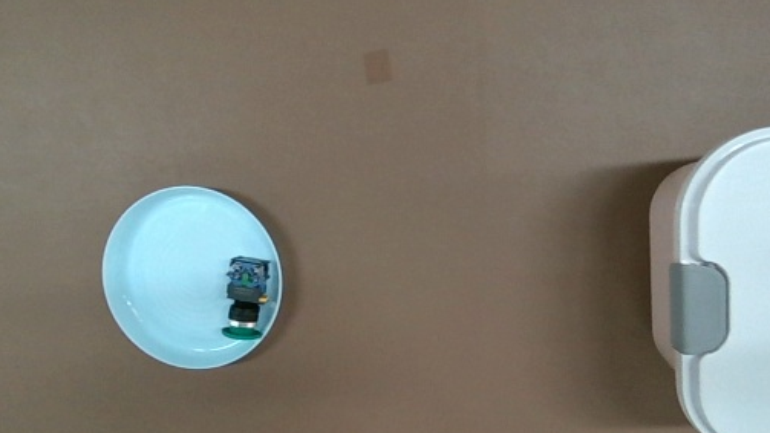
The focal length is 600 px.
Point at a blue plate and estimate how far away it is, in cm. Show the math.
Pixel: (175, 240)
Opposite edges: (192, 187), (192, 367)
Apparent span = 367 - 187 = 180 px
Actual span ≈ 18.3 cm
Depth = focal length × actual span / apparent span = 600 × 18.3 / 180 = 61.0 cm
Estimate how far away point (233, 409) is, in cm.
62.2
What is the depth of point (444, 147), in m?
0.559
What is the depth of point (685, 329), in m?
0.412
